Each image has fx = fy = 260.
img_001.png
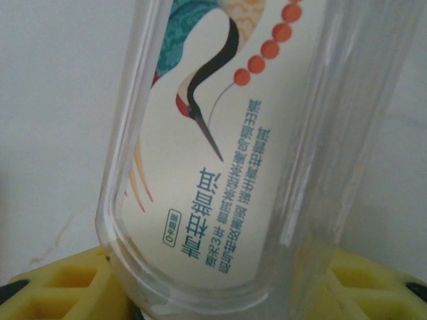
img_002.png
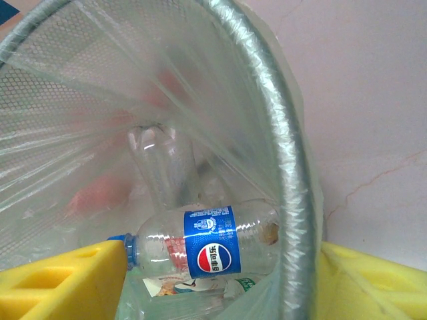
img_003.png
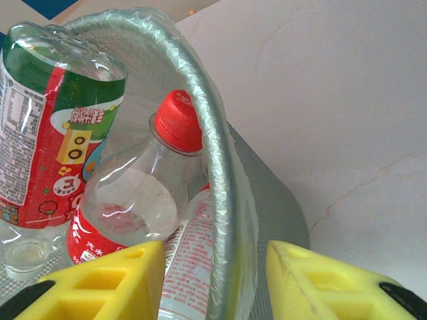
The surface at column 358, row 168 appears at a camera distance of 31.2 cm.
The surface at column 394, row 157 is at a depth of 29.6 cm.
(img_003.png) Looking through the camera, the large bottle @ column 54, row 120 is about 13.1 cm away.
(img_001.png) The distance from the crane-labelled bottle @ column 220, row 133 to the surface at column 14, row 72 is 16.0 cm.
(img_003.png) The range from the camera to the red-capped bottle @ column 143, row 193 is 14.6 cm.
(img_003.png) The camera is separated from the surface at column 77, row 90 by 12.8 cm.
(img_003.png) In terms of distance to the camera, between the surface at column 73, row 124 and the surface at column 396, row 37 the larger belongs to the surface at column 396, row 37.
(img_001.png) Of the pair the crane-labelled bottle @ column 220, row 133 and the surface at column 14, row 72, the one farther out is the surface at column 14, row 72.
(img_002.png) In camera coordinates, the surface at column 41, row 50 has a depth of 18.5 cm.
